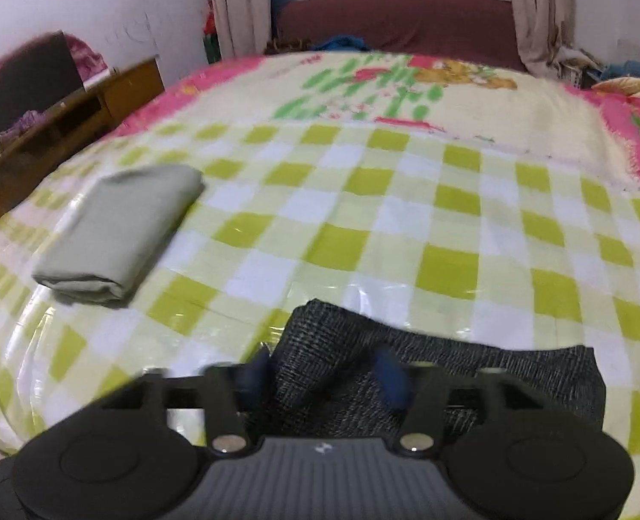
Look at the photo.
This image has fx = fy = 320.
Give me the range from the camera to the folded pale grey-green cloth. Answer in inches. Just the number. 12.4
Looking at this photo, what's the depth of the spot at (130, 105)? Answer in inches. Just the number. 46.6
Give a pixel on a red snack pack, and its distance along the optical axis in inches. Not in frame
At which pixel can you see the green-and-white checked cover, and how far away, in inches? (360, 247), 11.7 in
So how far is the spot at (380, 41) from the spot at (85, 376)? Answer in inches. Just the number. 79.3
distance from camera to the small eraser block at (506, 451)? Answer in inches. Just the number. Not found
